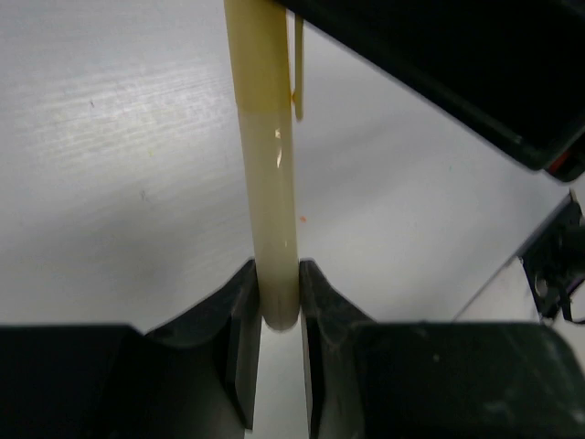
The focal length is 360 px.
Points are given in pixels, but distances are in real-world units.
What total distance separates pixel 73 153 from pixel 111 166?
0.055 feet

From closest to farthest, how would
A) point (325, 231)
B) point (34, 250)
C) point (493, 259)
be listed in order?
point (34, 250) → point (325, 231) → point (493, 259)

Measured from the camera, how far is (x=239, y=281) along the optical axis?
0.363 ft

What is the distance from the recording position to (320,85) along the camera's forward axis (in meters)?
0.26

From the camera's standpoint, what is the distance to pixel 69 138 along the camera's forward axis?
16.3 cm

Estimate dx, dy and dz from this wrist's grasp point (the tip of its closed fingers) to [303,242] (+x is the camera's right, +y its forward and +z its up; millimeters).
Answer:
(12, 83, 5)

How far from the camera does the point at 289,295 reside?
0.10m

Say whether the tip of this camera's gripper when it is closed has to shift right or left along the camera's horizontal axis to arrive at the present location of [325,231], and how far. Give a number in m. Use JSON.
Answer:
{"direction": "right", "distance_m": 0.027}

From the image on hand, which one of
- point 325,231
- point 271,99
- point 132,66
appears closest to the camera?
point 271,99

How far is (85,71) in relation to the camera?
6.67 inches

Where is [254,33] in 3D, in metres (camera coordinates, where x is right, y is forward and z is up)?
(-0.011, 0.095, 0.051)

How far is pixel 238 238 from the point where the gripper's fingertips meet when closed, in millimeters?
63

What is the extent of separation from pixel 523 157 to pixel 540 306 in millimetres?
428

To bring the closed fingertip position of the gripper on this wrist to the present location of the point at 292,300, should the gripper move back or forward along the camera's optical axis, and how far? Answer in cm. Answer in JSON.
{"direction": "back", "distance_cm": 5.4}

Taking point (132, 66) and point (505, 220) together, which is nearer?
point (132, 66)

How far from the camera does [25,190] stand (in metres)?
0.15

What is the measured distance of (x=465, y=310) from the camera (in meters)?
0.33

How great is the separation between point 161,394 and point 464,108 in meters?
0.07

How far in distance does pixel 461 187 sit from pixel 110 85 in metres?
0.31

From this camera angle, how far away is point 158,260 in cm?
18.0

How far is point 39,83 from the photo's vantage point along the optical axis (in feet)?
0.52

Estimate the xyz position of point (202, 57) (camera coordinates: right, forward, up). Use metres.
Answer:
(-0.054, 0.205, 0.097)

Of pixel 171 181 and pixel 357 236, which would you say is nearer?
pixel 171 181

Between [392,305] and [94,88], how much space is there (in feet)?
0.78

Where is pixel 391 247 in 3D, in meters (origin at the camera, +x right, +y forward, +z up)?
(0.076, 0.280, -0.018)

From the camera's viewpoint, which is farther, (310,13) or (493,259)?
(493,259)

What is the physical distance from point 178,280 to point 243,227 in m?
0.05
